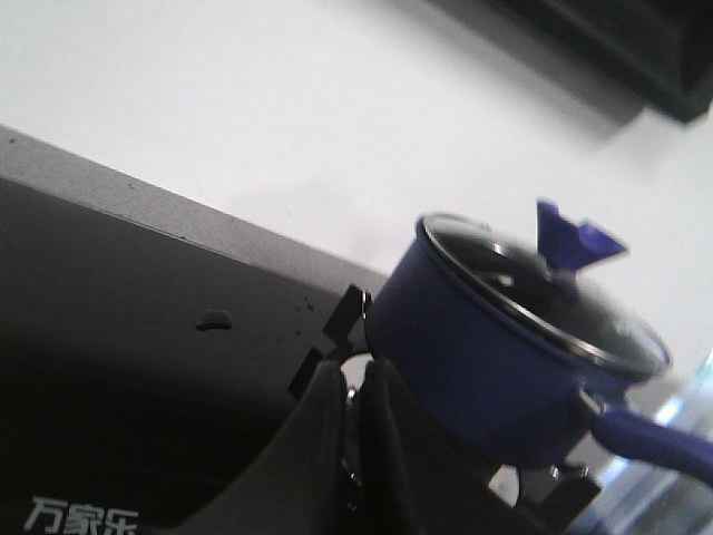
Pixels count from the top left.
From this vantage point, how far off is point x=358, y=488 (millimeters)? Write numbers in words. ninety millimetres
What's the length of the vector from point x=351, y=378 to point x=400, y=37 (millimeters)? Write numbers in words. three hundred eighteen millimetres
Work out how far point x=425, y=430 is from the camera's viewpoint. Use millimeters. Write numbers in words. eighty-one millimetres
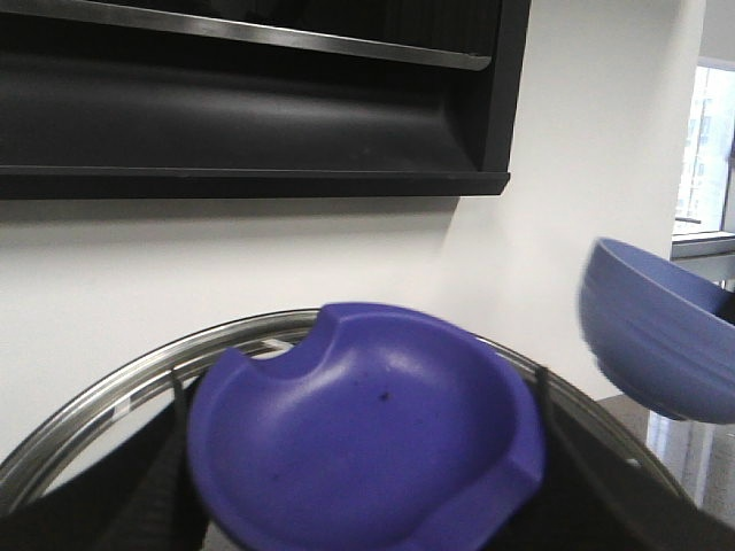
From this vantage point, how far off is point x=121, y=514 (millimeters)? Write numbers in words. sixty-three millimetres
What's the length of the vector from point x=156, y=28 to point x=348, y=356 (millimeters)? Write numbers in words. three hundred sixty-two millimetres
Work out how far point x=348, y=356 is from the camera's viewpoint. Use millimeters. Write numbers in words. one hundred three millimetres
